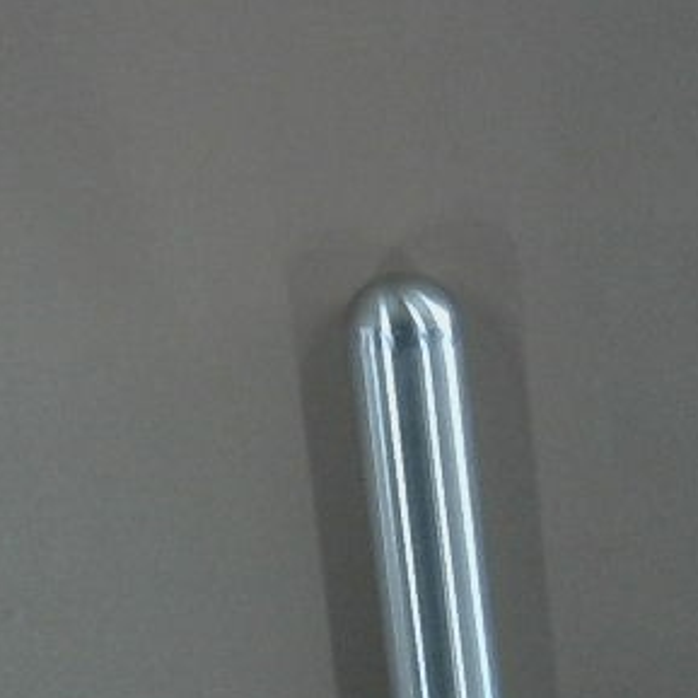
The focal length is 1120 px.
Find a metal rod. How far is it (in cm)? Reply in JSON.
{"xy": [404, 336], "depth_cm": 23.6}
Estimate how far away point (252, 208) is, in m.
0.233
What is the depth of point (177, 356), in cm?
24.1
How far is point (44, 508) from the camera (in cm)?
25.1
